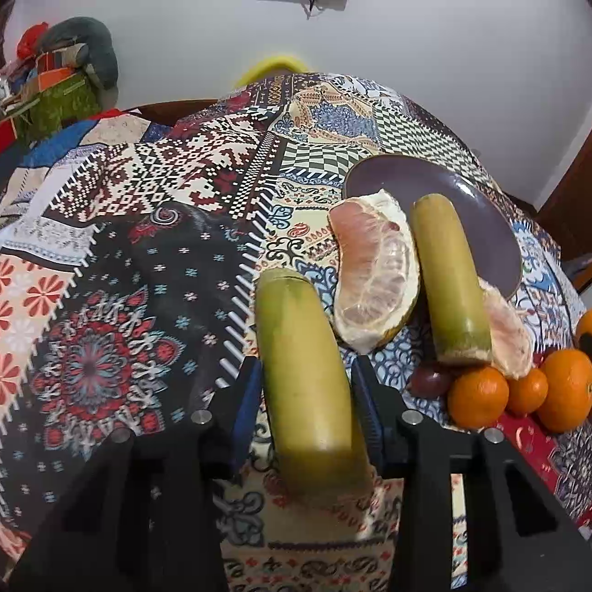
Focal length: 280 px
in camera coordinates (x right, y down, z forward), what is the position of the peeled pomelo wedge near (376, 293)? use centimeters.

(3.9, -0.1, 15.5)

